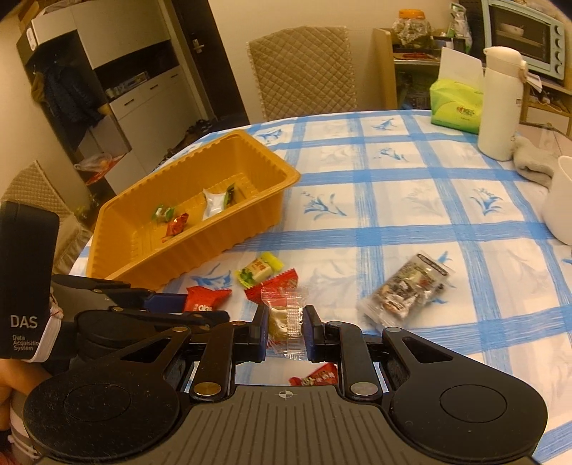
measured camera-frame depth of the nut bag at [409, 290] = 0.20 m.
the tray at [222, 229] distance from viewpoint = 0.28 m.
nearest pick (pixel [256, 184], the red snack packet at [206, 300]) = The red snack packet at [206, 300].
